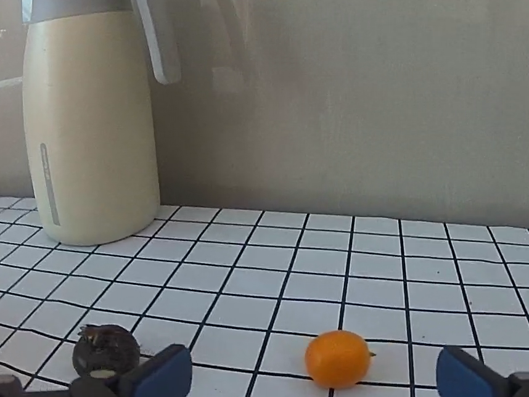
(1) If the wrinkled orange fruit near (336, 359) tows the cream thermos jug behind it, which way is the pair heading in the image, right or left?
Solution: right
(2) True or false: the cream thermos jug is not larger than the wrinkled orange fruit near (336, 359) in real life?
Solution: false
(3) Would a sleeve tailored to the wrinkled orange fruit near (336, 359) be too loose on the cream thermos jug?
Solution: no
(4) Suppose the cream thermos jug gets towed away from the wrinkled orange fruit near (336, 359). Which side of the cream thermos jug is at the front, left or right?
Solution: left
(5) If you index the photo as a matrix with rows counted from the top, does the cream thermos jug sit in an earlier row than the wrinkled orange fruit near (336, 359)?
Solution: yes
(6) If the image is revealed gradually from the bottom up, which of the cream thermos jug or the wrinkled orange fruit near (336, 359) appears last?
Solution: the cream thermos jug
